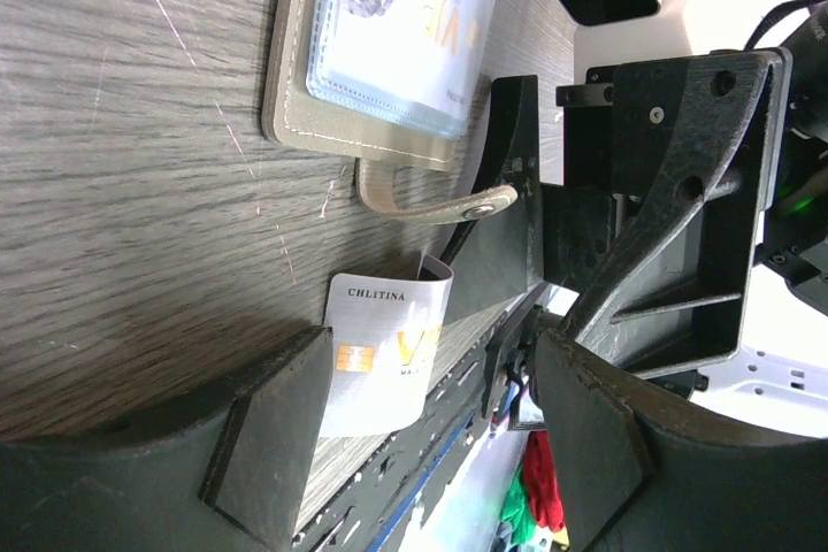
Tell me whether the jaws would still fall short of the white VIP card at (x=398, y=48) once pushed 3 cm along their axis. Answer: yes
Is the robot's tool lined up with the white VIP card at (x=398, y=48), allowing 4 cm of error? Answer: no
